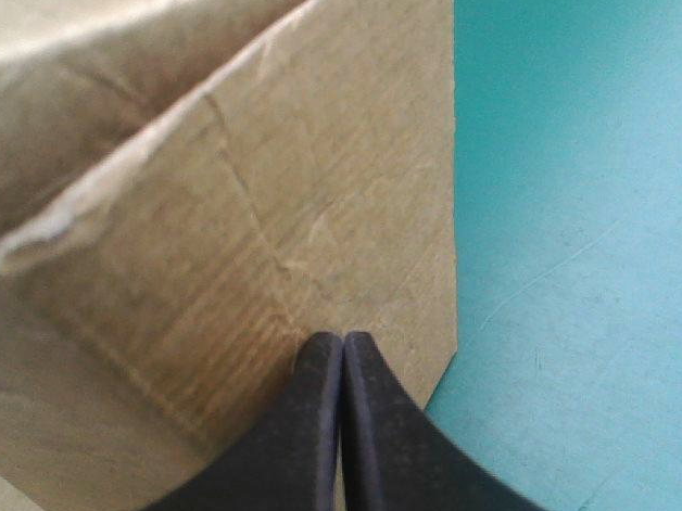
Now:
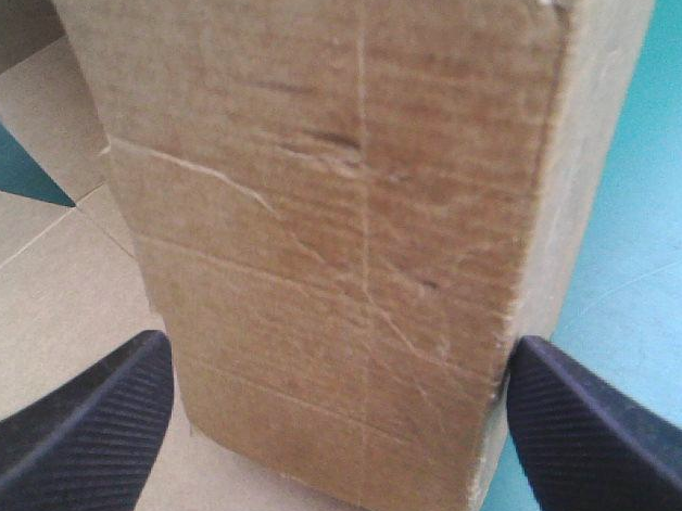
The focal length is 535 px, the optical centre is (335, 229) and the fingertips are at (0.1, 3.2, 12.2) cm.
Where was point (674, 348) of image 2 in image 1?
[569, 354]
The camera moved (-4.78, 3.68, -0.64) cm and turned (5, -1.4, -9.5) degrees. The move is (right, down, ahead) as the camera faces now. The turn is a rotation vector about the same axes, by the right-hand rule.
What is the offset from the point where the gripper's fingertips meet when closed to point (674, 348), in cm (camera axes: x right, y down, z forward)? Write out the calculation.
In image 1: (569, 354)
Lens distortion: small
Corrected for the turn = (569, 354) rotated by (-5, 1.4, 9.5) degrees = (563, 446)
Parallax in x = 563 − 674 = -111 px
Pixels from centre = 563 − 335 = 228 px
Depth = (focal length × move right − pixels from centre × move ahead) ÷ parallax = (535 × (-4.78) − 228 × (-0.64)) ÷ (-111) = (-2557.3 − (-145.92)) ÷ (-111) = -2411.38 ÷ (-111) = 21.7 cm
Right of the camera ≈ 13.6 cm
Down from the camera ≈ 4.8 cm
From the fingertips = (right, down, depth) − fingertips = (13.6, 4.8, 21.7) − (0.1, 3.2, 12.2) = (13.5, 1.6, 9.5) cm
Would the fingertips close on that exact spot? no
